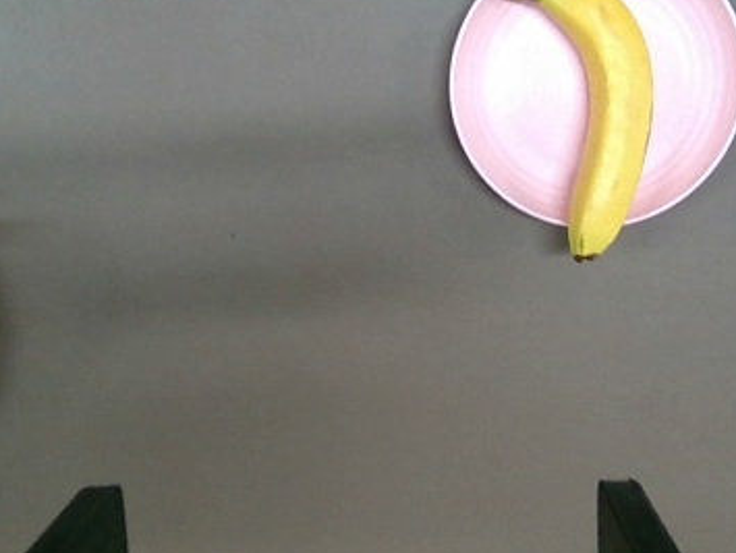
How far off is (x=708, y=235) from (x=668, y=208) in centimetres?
3.5

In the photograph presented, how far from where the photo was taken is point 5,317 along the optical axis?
25.09 inches

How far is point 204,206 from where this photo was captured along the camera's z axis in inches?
23.38

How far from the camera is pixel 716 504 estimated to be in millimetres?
622

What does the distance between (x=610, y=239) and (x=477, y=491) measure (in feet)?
0.78

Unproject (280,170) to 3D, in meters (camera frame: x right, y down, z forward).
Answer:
(-0.062, -0.077, 0.580)

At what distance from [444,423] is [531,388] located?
0.237 feet

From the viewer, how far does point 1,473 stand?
67.9 centimetres

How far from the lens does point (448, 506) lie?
64.6 cm

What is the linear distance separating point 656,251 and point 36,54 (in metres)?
0.47

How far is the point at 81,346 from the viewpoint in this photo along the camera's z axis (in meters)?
0.64

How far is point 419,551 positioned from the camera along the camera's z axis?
66.1 cm

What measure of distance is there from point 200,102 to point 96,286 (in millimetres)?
165

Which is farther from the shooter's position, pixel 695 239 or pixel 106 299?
pixel 106 299

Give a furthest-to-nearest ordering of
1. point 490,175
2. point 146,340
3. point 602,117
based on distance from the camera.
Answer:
point 146,340
point 490,175
point 602,117

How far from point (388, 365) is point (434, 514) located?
131 mm

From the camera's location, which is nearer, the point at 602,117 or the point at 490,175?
the point at 602,117

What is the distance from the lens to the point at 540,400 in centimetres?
61.2

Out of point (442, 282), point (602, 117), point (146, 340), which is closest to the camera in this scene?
point (602, 117)

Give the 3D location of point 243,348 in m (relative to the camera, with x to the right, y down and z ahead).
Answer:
(-0.093, 0.054, 0.625)

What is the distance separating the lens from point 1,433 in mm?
668

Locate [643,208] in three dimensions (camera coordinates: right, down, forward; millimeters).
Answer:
(191, -47, 542)
